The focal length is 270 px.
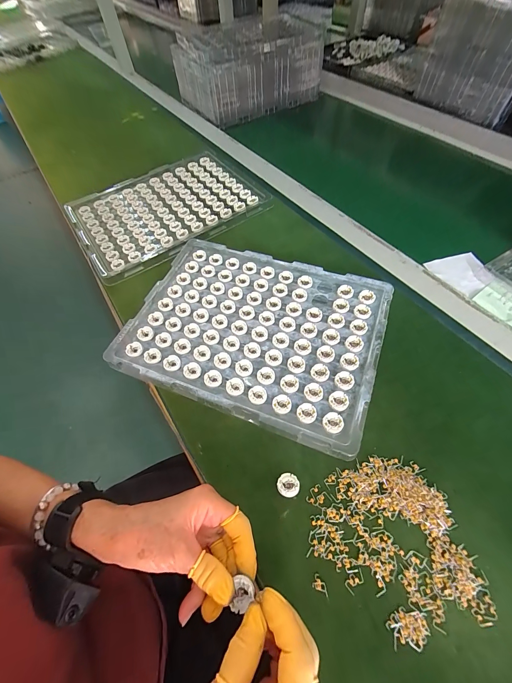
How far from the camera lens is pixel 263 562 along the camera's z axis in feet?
0.85

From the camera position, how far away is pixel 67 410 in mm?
1358

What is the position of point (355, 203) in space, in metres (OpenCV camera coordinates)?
(0.421, -0.580, 1.148)

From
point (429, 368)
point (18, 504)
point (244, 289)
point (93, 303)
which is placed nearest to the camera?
point (18, 504)

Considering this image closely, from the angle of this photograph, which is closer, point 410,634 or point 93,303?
point 410,634

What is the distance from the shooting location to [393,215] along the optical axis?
1.19 metres

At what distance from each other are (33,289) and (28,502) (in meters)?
1.79

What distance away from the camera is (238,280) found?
1.415 feet

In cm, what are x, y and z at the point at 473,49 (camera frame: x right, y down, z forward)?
(50.8, -68.0, 63.9)

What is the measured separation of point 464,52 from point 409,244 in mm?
667

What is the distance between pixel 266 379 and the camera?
344mm

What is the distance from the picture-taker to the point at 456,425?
309 millimetres

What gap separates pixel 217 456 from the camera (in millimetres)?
309

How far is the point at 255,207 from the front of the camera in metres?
0.53

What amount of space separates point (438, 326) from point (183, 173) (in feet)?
1.92

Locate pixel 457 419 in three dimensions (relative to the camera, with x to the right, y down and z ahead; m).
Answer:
(0.235, 0.091, 0.313)

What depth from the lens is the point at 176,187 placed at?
22.72 inches

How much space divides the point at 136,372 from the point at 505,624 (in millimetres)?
443

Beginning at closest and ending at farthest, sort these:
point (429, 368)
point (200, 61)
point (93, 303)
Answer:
point (429, 368) < point (200, 61) < point (93, 303)

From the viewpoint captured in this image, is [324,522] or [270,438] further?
[270,438]

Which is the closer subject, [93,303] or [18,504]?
[18,504]

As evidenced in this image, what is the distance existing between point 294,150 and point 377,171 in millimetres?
366

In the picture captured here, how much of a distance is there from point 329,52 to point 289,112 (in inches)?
17.08
